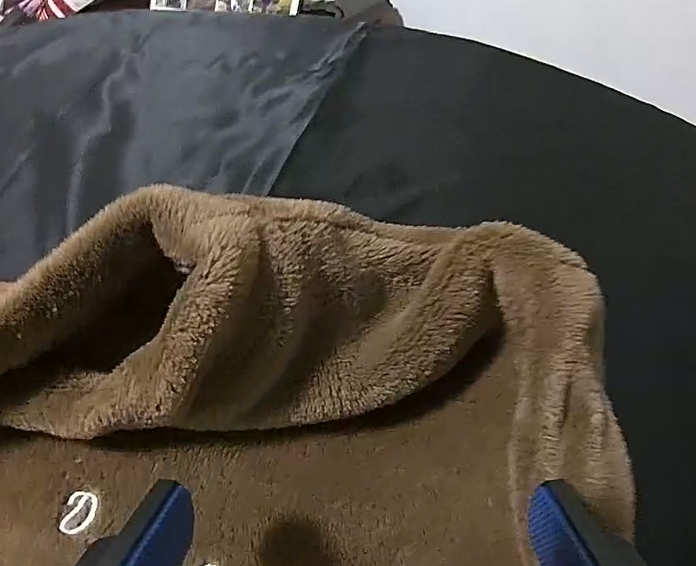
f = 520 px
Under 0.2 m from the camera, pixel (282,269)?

Yes

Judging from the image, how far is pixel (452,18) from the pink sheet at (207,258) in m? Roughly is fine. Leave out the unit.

Not in view

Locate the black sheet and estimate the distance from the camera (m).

(520,151), 0.28 m

